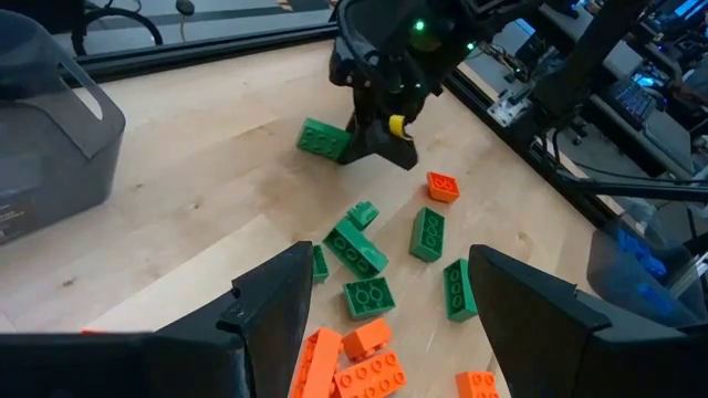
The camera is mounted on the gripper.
[request] Would turning the camera left reduce the error in centring the grey bin @ x=60, y=143?
[reply] Yes.
[request] Would lifting the grey bin @ x=60, y=143 straight up in the picture leave it on the left side of the image?
[reply] Yes.
